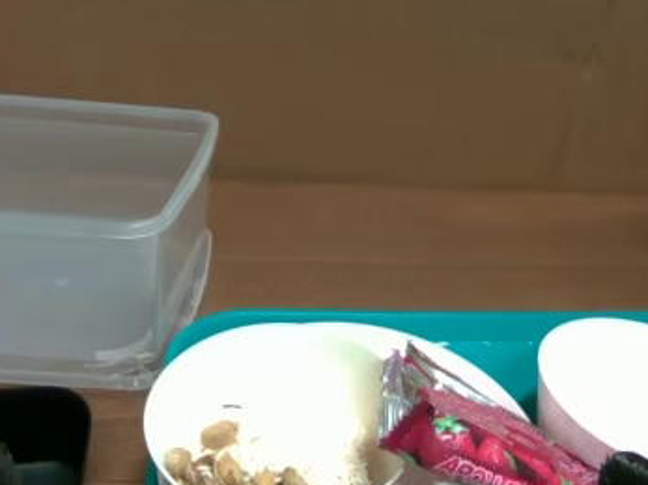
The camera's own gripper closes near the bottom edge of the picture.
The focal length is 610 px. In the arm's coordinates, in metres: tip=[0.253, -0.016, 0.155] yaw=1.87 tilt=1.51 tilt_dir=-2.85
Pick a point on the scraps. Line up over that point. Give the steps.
Scraps: pixel (253, 478)
Going straight down, the gripper lands: below the image
Offset right in the image ≈ -0.012 m
Offset up in the image ≈ 0.110 m
Image right, in the arm's axes = (cos(yaw), sin(yaw)) = (cos(1.87), sin(1.87)) = (-0.295, 0.956)
Image up, in the arm's axes = (-sin(yaw), cos(yaw)) = (-0.956, -0.295)
Move = offset right * image right + offset up * image up = -0.012 * (-0.295, 0.956) + 0.110 * (-0.956, -0.295) = (-0.102, -0.044) m
Target = tip + move = (0.253, -0.016) + (-0.102, -0.044) = (0.151, -0.060) m
Length of the move = sqrt((-0.102)^2 + (-0.044)^2) = 0.111 m
Lined up before moving (within 0.02 m)? 0.111 >= 0.02, so no
